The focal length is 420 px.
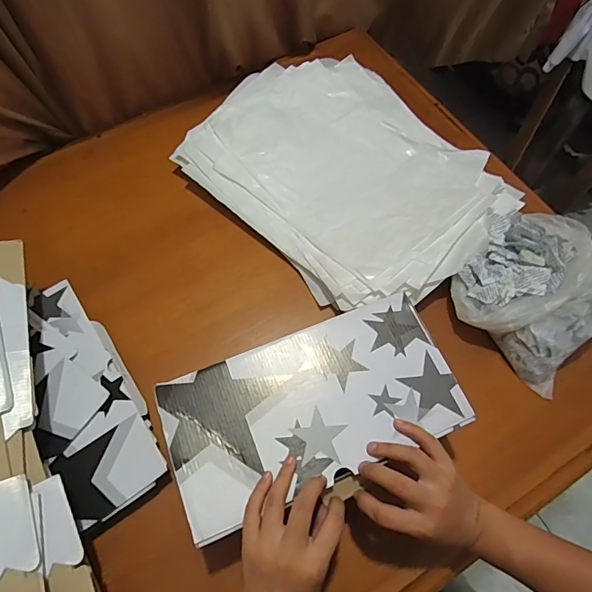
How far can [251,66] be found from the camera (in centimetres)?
71.7

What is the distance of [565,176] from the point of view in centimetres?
136.3

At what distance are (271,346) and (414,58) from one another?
0.740m

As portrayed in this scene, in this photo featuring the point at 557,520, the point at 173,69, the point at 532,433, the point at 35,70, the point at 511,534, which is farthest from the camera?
the point at 557,520

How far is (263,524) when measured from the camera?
13.84 inches

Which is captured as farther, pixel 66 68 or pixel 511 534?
pixel 66 68

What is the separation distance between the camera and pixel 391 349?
16.93 inches

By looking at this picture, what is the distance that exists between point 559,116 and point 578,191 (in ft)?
0.878

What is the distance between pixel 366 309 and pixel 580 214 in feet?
4.489

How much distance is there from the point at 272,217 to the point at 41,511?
41.9 cm

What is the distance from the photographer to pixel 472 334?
0.540 meters

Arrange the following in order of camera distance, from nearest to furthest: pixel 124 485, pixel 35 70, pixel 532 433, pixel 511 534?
pixel 511 534 → pixel 124 485 → pixel 532 433 → pixel 35 70

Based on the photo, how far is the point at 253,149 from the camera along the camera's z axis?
62.0 centimetres

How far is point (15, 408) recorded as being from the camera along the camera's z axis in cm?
41.2

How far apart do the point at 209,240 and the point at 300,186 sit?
0.151m

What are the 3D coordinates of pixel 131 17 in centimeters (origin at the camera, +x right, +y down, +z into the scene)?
(-22.4, -37.8, 57.6)

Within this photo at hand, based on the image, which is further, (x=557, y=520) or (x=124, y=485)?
(x=557, y=520)

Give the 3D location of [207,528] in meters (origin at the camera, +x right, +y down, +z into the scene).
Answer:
(-0.076, 0.198, 0.361)

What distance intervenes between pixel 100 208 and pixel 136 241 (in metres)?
0.084

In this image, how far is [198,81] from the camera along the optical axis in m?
0.715

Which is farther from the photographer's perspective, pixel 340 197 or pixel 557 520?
pixel 557 520

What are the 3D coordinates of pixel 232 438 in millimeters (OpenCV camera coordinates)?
(-59, 133, 396)

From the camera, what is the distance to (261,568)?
33.2 centimetres
